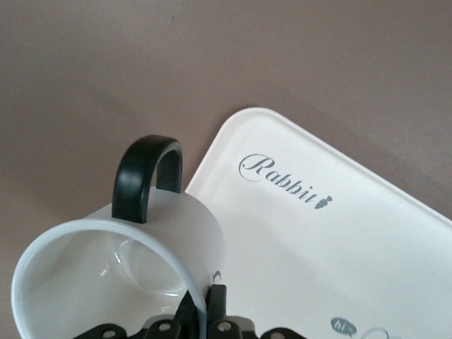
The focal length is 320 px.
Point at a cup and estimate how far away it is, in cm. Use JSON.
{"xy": [120, 264], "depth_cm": 20.6}
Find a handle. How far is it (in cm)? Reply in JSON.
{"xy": [153, 151], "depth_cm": 14.7}
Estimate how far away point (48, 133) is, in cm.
29.2
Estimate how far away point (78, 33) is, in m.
0.267
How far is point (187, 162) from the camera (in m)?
0.287
